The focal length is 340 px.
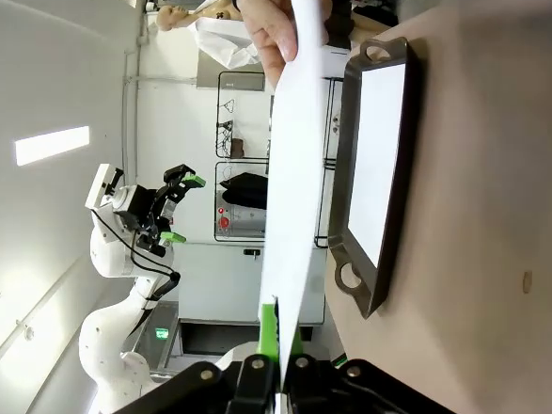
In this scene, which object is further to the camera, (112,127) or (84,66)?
(112,127)

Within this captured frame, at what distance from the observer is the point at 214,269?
4950 millimetres

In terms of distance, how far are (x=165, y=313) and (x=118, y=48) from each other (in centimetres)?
387.7

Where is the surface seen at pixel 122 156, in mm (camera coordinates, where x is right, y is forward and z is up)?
(-1909, 3921, 642)

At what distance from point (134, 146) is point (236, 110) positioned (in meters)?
1.43

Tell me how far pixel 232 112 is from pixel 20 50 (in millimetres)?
2813

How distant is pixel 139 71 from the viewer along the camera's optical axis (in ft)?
13.11

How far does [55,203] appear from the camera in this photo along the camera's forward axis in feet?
8.06

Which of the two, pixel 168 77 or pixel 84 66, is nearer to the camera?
pixel 84 66

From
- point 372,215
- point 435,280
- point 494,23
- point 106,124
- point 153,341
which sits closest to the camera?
point 494,23

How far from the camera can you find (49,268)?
232.7 centimetres

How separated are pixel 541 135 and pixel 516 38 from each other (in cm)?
8.4

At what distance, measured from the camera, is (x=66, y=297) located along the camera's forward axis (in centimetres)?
257.6

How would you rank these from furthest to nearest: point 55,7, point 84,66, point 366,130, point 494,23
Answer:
1. point 84,66
2. point 55,7
3. point 366,130
4. point 494,23

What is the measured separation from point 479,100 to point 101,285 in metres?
3.87

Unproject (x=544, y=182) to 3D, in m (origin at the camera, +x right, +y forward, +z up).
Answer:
(0.186, 0.183, 0.020)

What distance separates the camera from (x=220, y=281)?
4.97 meters

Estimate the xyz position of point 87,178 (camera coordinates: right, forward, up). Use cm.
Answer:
(-188.0, 303.8, 30.4)

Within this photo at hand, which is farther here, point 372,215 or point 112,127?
point 112,127

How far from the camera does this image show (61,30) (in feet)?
7.03

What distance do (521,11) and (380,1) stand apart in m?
2.77

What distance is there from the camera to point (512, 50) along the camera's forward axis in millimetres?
204

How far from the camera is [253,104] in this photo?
4.21m
